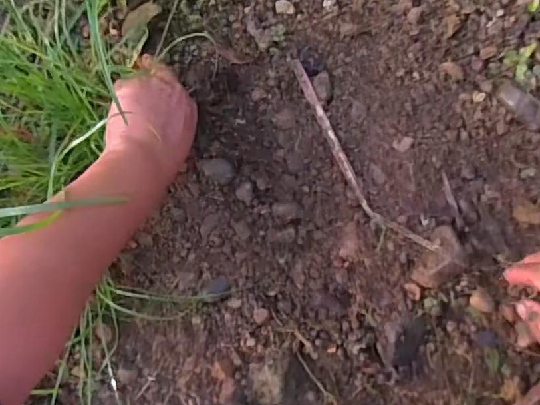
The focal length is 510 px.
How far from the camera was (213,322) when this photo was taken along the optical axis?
49.6 cm

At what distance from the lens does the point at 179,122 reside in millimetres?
443

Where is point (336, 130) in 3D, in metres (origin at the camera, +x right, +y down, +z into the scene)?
(0.064, -0.069, 0.510)

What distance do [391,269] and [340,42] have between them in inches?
8.88

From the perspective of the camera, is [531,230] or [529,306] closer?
[529,306]

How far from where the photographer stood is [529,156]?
0.501 metres

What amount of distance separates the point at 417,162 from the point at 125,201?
0.917ft

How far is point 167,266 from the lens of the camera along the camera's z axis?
0.513 m

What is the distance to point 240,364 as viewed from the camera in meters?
0.489

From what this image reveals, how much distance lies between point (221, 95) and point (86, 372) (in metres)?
0.315

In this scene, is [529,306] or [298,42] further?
[298,42]

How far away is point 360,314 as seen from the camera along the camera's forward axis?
0.488m

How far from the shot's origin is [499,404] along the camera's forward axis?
1.590 ft

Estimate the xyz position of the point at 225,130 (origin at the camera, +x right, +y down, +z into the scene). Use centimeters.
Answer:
(-4.5, -7.1, 51.7)

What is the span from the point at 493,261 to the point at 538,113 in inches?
5.50

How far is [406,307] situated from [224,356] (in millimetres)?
179

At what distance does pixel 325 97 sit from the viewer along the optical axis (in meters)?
0.506

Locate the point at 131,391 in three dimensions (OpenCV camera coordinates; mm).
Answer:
(-141, 192, 504)

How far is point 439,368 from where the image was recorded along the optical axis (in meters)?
0.487

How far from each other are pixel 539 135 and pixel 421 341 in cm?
21.8

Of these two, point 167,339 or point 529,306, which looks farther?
point 167,339
